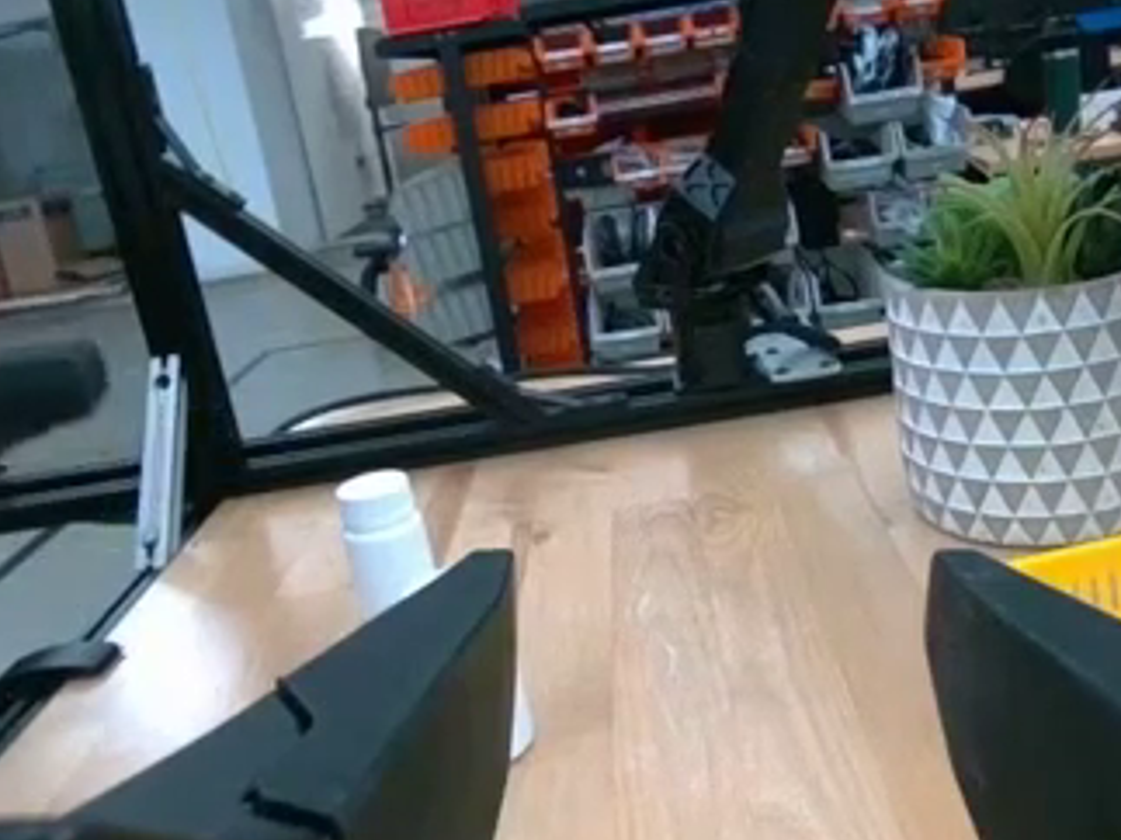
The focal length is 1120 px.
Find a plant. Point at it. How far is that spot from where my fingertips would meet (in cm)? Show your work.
Where the fingertips would meet: pixel (724, 591), depth ≈ 10.9 cm
Plant: pixel (1032, 227), depth ≈ 50.1 cm
Ahead = object depth - fingertip depth = 50.1 - 10.9 = 39.2 cm
Right of the fingertips ≈ 17.6 cm
Down from the fingertips ≈ -9.6 cm
Straight-line distance = √(ahead² + right² + down²) = √(39.2² + 17.6² + (-9.6)²) = 44.0 cm
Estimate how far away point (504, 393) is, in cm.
78.9
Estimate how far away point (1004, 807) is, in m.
0.088
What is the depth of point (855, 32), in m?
2.150
